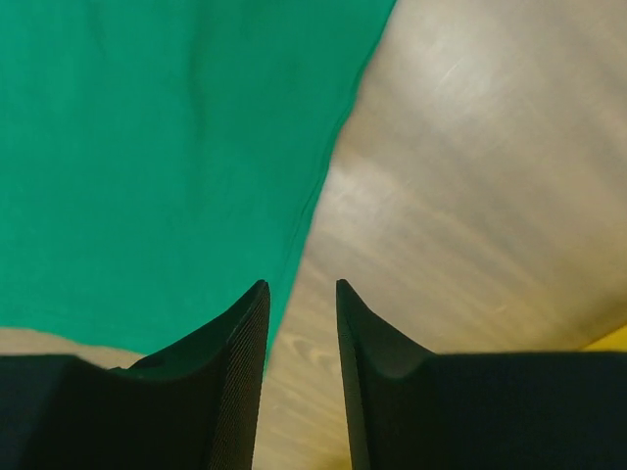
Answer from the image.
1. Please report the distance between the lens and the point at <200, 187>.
about 19.6 cm
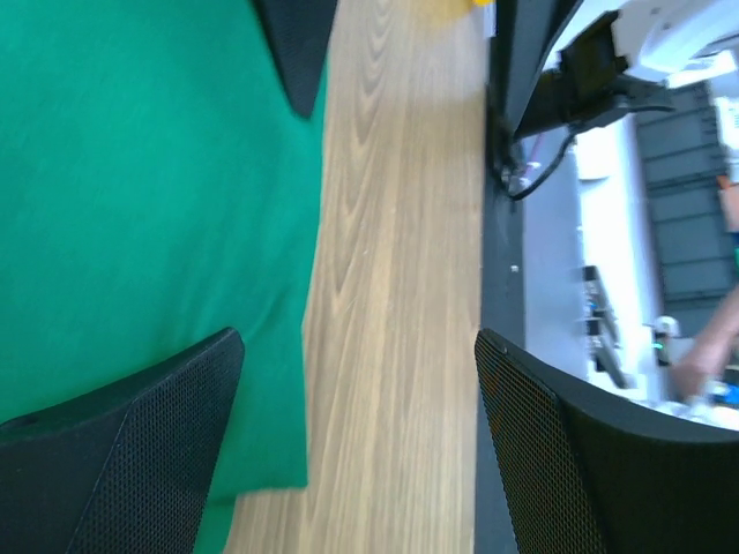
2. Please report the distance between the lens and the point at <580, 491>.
about 7.6 cm
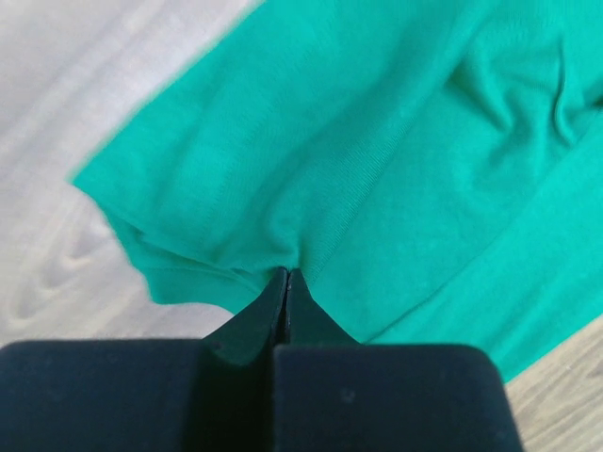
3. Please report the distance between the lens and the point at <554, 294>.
about 21.5 cm
